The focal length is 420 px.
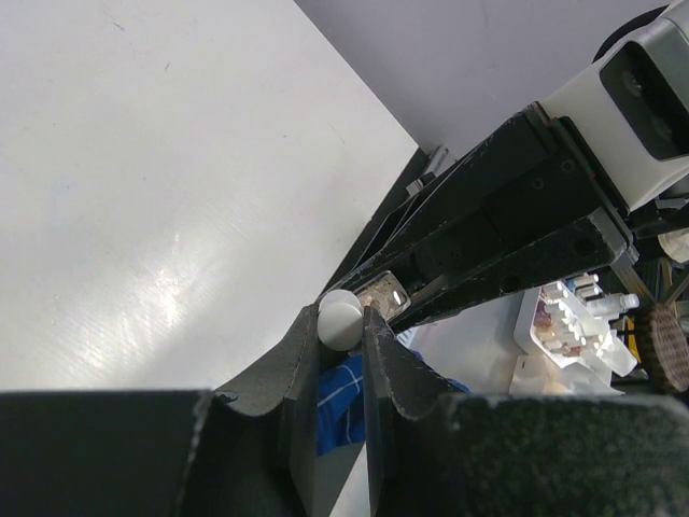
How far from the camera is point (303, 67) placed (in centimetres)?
67.2

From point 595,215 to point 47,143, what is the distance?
1.667 ft

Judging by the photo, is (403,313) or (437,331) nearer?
(403,313)

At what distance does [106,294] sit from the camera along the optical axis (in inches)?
17.27

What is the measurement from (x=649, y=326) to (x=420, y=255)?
1.670 meters

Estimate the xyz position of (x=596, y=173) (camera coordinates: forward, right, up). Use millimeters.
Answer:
(174, 104, 38)

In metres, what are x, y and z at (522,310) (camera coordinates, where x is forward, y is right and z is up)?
(0.825, 0.345, -0.090)

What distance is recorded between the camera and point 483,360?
0.747 m

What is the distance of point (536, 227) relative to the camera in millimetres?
190

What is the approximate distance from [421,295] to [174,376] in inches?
13.91

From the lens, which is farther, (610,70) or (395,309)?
(395,309)

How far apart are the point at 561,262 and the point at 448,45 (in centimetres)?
62.8

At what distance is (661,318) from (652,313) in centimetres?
6.9

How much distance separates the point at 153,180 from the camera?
49.5 centimetres

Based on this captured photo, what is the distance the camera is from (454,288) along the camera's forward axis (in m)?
0.193

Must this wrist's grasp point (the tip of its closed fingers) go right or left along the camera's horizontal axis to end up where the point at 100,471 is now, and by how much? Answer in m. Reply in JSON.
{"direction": "left", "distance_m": 0.016}

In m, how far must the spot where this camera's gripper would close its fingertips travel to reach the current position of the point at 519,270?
0.086

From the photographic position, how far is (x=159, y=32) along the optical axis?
1.788ft

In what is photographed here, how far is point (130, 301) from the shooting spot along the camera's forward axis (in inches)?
17.73

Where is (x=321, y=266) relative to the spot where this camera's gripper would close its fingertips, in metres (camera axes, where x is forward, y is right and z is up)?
(0.451, -0.035, 0.015)

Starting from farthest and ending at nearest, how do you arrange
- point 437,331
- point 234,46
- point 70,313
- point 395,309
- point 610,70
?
point 437,331 → point 234,46 → point 70,313 → point 395,309 → point 610,70

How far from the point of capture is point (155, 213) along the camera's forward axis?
1.599 feet

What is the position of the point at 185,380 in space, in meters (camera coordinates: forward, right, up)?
(0.462, -0.177, -0.127)

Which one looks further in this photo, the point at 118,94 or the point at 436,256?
the point at 118,94

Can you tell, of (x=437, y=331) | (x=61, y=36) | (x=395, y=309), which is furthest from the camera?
(x=437, y=331)

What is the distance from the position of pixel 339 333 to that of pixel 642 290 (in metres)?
2.867

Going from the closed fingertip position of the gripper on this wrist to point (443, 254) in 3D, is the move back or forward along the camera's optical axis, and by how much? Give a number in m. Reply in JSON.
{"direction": "forward", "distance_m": 0.057}
